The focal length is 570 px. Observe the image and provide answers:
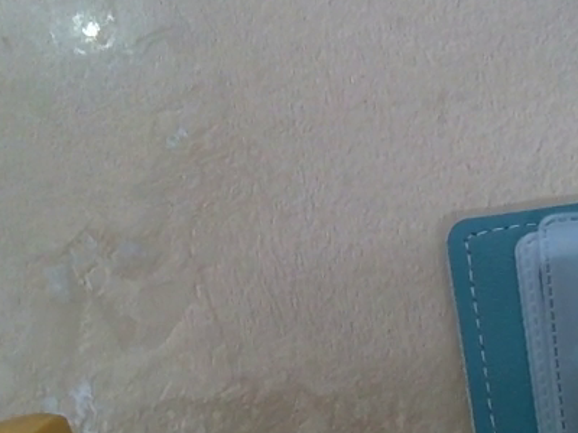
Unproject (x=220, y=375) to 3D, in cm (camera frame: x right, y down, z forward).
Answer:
(-1.5, 3.4, 12.3)

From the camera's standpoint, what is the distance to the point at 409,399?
0.359ft

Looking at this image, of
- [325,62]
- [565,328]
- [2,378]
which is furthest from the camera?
[2,378]

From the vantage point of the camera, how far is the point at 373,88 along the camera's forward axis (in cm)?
11.6

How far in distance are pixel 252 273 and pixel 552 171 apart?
0.064 metres

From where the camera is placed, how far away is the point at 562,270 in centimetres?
9.5

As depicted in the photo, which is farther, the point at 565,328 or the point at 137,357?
the point at 137,357

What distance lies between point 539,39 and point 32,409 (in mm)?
139

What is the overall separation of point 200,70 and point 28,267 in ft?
0.206

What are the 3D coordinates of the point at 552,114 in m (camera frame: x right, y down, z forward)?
(0.051, -0.020, 0.104)

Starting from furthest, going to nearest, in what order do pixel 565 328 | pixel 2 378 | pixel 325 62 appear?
1. pixel 2 378
2. pixel 325 62
3. pixel 565 328

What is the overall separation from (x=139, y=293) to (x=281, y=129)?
0.160ft

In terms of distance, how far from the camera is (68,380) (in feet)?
0.442

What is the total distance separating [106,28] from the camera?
5.41 inches

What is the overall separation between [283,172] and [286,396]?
4.7 cm

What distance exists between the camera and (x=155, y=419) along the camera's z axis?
0.127 m

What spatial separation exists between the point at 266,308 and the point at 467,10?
74 millimetres

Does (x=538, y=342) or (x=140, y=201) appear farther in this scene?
(x=140, y=201)

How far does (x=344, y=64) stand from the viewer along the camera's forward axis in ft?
0.387

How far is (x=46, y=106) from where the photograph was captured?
141 mm

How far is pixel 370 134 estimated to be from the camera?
0.115 m

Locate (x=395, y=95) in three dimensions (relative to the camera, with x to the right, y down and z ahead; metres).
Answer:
(0.022, -0.025, 0.114)
